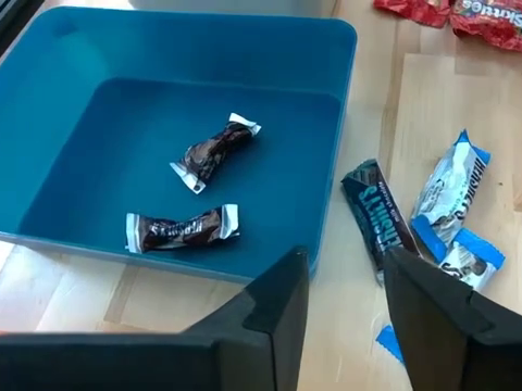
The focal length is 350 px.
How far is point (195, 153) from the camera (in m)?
0.26
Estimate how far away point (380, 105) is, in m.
0.29
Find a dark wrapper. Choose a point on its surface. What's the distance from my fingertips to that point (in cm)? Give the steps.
Where the fingertips would meet: pixel (347, 260), depth ≈ 11.0 cm
Dark wrapper: pixel (153, 234), depth ≈ 23.0 cm
Forward = object depth - fingertip depth = 23.0 - 11.0 = 12.0 cm
Right of the fingertips ≈ -11.6 cm
Down from the fingertips ≈ 0.4 cm
Total distance = √(forward² + right² + down²) = √(12.0² + (-11.6)² + 0.4²) = 16.7 cm
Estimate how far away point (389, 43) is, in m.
0.32
